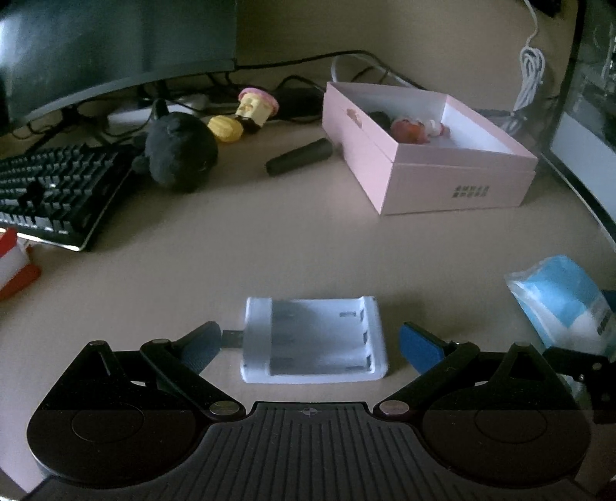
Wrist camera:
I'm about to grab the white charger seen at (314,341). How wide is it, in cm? Around 4cm across.
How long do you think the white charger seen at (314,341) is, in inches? Approximately 3in.
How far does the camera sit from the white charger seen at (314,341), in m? Roughly 0.14m from the viewpoint.
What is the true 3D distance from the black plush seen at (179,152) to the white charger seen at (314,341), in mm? My estimate is 187mm.
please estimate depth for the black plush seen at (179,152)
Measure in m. 0.22m, roughly.
